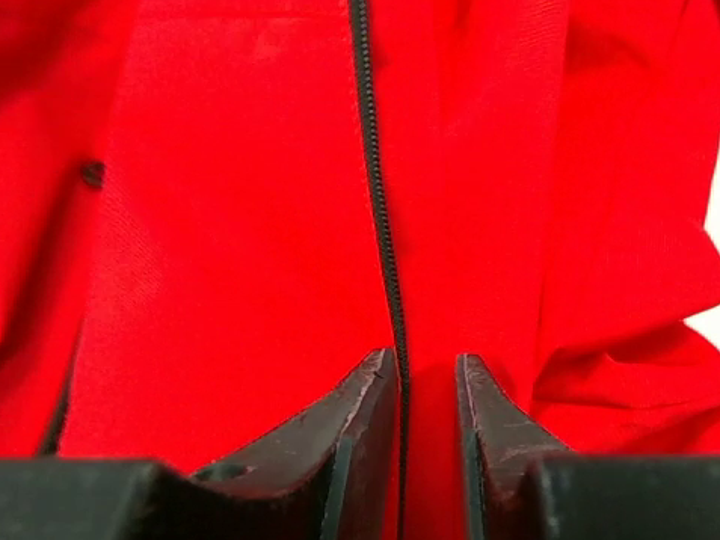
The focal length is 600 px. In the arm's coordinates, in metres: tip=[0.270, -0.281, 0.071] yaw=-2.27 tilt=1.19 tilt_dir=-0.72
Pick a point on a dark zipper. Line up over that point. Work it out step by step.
Dark zipper: pixel (364, 109)
Where the gripper would land: (424, 368)
Offset right in the image ~ -0.017 m
Offset up in the image ~ 0.070 m
Image right, in the arm's axes = (cos(yaw), sin(yaw)) = (cos(-2.27), sin(-2.27)) = (-0.644, -0.765)
Image up, in the arm's axes = (-sin(yaw), cos(yaw)) = (0.765, -0.644)
Move = offset right * image right + offset up * image up = -0.017 * (-0.644, -0.765) + 0.070 * (0.765, -0.644) = (0.064, -0.032) m
Target = tip + move = (0.270, -0.281) + (0.064, -0.032) = (0.334, -0.313) m
Distance to move = sqrt(0.064**2 + (-0.032)**2) = 0.072 m
Lined up already (within 0.02 m)? 0.072 >= 0.02, so no
